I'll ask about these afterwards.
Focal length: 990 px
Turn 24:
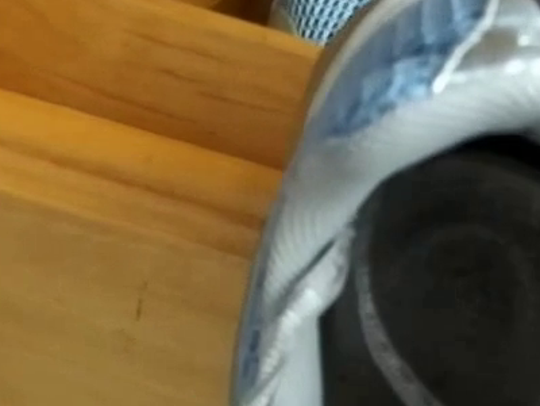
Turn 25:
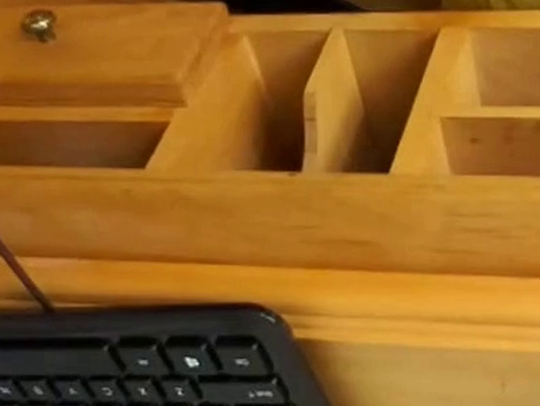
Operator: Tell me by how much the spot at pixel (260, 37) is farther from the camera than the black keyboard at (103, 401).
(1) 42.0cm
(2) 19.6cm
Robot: 2
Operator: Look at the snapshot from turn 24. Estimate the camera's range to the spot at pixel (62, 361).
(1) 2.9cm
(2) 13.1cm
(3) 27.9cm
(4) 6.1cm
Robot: 3
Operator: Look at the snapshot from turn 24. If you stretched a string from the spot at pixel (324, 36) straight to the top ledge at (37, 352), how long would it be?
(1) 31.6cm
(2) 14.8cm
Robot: 2
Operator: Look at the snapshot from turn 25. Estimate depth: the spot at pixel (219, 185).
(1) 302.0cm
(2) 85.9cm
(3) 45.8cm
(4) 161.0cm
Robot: 3
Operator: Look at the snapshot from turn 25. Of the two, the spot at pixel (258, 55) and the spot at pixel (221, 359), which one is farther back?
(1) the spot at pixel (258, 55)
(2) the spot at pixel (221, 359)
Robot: 1
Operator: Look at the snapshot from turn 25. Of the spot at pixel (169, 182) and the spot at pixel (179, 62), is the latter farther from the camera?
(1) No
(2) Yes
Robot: 2
